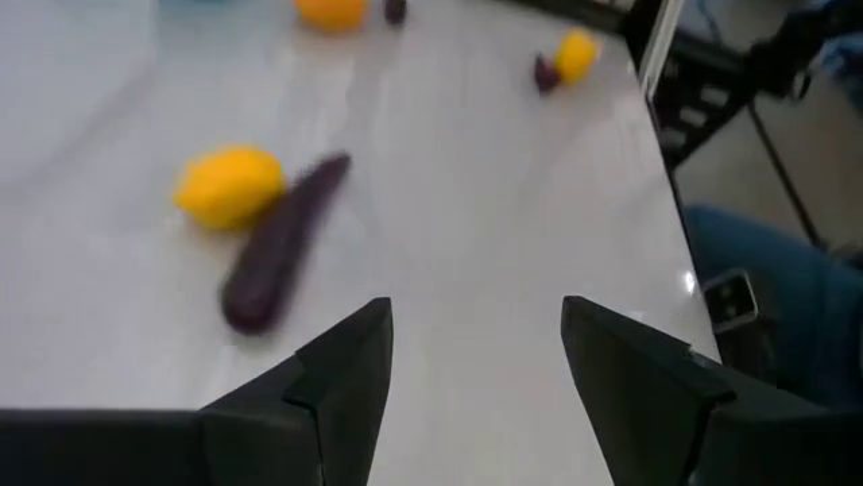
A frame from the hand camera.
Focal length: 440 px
the yellow fruit range from camera:
270 millimetres.
required jaw opening for the yellow fruit:
61 millimetres.
the long eggplant span across:
35 millimetres.
